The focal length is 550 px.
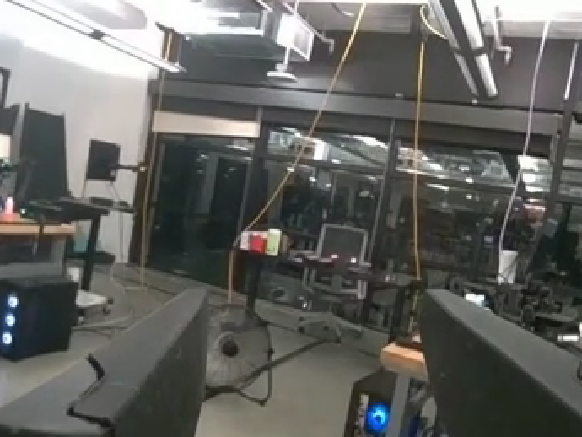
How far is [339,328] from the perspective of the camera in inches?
203.13

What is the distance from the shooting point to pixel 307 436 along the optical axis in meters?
3.151

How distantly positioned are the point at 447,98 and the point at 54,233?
135.06 inches

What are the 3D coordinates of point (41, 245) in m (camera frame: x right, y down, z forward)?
(-1.721, 0.186, 3.706)

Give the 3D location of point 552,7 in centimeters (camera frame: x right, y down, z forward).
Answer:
(193.5, -156.4, 405.5)

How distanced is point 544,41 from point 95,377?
5.271 m

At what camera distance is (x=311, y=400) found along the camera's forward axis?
3.681 metres

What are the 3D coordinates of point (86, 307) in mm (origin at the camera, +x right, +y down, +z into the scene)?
(-1610, 703, 4260)

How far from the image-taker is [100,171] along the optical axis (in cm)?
431.9

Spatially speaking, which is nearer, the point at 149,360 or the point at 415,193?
the point at 149,360

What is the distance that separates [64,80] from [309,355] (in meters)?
3.205

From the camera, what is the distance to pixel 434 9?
2683 mm

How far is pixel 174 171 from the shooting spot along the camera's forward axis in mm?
5626

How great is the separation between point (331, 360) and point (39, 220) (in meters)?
2.566

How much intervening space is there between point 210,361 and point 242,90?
301.5 centimetres

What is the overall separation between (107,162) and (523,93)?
3527 millimetres

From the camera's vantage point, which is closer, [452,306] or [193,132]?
[452,306]

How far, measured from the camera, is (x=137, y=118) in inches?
209.60

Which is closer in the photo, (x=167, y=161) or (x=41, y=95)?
(x=41, y=95)

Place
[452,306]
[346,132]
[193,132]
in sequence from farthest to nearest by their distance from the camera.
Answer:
1. [193,132]
2. [346,132]
3. [452,306]

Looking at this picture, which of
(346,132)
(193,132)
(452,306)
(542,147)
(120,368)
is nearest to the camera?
(120,368)

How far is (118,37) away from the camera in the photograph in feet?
15.843

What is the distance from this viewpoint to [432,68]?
16.157ft
